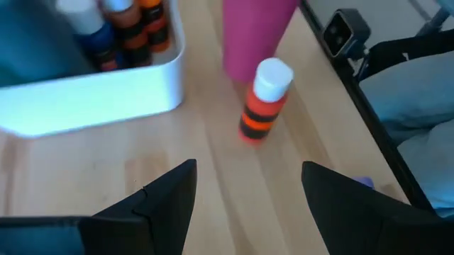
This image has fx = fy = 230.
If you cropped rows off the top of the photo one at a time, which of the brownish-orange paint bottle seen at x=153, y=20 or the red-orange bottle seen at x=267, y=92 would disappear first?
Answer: the brownish-orange paint bottle
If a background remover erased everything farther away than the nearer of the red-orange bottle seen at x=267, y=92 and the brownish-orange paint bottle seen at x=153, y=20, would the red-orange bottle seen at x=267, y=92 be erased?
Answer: no
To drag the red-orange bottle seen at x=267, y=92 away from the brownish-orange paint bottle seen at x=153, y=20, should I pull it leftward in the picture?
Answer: no
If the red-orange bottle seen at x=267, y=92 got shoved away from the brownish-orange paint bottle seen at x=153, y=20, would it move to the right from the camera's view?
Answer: yes
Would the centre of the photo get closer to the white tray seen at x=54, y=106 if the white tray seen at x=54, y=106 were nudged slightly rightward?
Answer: yes
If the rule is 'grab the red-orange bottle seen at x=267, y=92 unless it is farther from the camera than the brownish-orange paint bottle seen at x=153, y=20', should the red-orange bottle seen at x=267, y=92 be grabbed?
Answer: yes
